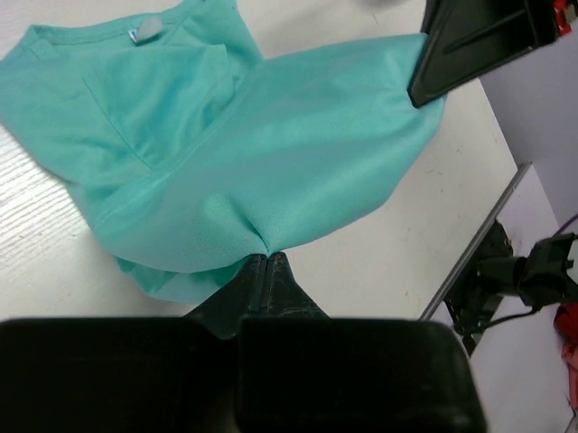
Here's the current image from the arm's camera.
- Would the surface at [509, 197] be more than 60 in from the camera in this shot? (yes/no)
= No.
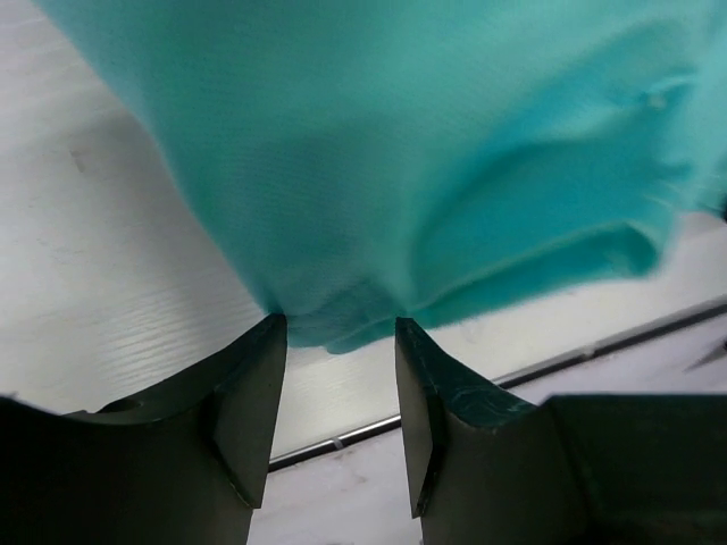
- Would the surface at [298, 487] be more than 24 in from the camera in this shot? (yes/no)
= No.
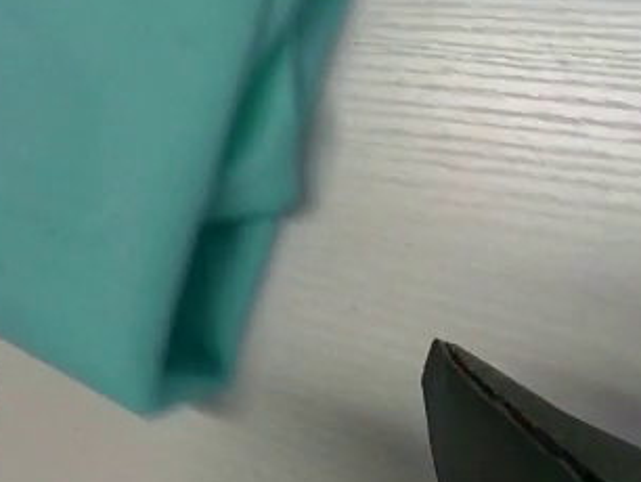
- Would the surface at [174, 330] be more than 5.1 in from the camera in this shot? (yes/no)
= Yes.
